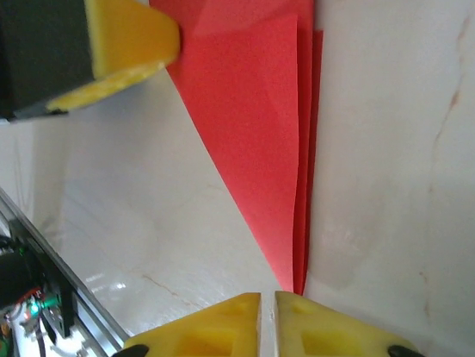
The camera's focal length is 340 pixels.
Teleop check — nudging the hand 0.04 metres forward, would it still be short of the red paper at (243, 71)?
Yes.
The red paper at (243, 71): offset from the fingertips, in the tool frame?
Left by 0.009 metres, up by 0.055 metres, forward by 0.062 metres.
